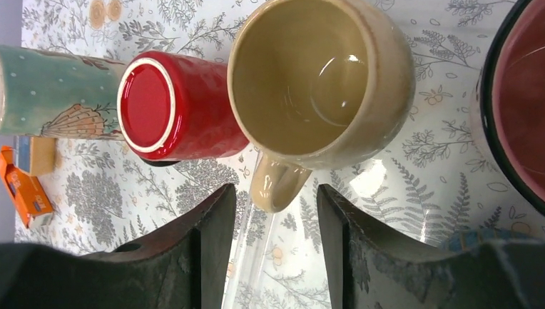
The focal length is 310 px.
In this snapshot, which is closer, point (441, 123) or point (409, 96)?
point (409, 96)

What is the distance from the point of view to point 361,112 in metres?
0.137

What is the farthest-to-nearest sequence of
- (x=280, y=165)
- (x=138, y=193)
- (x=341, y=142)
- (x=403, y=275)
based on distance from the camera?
(x=138, y=193) → (x=280, y=165) → (x=341, y=142) → (x=403, y=275)

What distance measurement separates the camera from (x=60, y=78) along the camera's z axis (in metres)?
0.267

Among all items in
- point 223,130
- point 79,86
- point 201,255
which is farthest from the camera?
point 79,86

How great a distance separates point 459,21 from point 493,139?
0.140 metres

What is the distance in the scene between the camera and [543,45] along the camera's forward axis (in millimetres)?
166

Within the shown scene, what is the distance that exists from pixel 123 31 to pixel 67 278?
409 mm

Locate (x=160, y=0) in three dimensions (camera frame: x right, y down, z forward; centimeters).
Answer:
(-12.4, -17.0, 33.9)

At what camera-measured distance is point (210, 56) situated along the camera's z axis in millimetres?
304

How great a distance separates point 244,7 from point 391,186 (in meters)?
0.200

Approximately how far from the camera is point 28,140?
47.4 cm

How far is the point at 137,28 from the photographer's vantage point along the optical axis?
364mm

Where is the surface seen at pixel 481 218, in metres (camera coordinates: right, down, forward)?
(0.131, 0.040, 0.189)

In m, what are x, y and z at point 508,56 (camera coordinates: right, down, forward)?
(0.067, -0.028, 0.085)

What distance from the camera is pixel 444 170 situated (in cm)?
19.9

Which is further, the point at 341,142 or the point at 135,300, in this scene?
the point at 341,142

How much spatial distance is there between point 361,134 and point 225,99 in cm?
12.7

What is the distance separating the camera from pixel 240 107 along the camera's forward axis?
0.178m

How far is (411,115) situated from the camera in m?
0.208

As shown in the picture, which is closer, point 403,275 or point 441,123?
point 403,275

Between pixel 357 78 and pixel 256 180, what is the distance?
0.330 ft

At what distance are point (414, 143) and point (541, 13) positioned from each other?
13.1 centimetres
